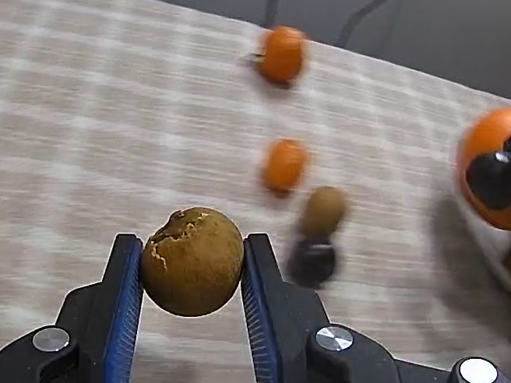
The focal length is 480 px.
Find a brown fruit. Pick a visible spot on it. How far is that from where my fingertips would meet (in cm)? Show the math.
Where the fingertips would meet: pixel (191, 249), depth ≈ 13.1 cm
Brown fruit: pixel (191, 260), depth ≈ 10.5 cm
Forward = object depth − fingertip depth = 10.5 − 13.1 = -2.6 cm
Right of the fingertips ≈ 0.0 cm
Down from the fingertips ≈ -0.4 cm
Total distance = √(forward² + right² + down²) = √((-2.6)² + 0.0² + (-0.4)²) = 2.6 cm
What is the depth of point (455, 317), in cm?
20.9
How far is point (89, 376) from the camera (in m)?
0.072
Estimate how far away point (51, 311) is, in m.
0.166
